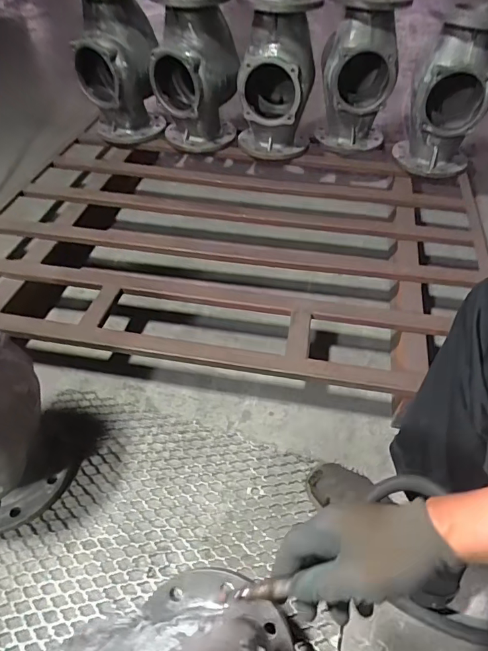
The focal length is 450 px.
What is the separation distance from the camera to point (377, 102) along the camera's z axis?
4.163 feet

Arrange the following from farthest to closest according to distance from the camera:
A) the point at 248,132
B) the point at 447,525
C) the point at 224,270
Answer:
the point at 248,132 > the point at 224,270 > the point at 447,525

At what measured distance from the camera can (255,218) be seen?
117.4 cm

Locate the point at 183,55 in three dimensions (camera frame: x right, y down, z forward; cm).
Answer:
(-14.8, -66.9, 116.4)

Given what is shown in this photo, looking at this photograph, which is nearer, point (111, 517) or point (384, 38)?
point (111, 517)

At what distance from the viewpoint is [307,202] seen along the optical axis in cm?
129.4

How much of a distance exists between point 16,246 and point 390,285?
93.5 cm

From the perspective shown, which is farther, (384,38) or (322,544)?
(384,38)

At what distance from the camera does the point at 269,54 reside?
47.05 inches

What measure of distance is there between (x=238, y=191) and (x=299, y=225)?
0.24m

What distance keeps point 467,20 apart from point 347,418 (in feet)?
3.07

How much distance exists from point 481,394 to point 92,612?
609 mm

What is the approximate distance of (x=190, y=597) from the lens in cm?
55.2

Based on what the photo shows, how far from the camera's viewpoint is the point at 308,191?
49.11 inches

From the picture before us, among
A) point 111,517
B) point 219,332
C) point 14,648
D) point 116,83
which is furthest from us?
point 116,83

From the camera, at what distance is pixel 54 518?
2.402ft

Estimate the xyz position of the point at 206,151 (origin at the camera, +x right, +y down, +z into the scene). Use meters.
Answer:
(-0.113, -0.535, 1.425)

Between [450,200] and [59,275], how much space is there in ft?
3.34

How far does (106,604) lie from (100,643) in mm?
291

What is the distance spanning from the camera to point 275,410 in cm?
87.9

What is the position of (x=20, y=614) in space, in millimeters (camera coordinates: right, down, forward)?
(-320, 416, 632)

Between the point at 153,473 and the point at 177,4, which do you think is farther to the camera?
the point at 177,4

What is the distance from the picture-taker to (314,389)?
91.1cm
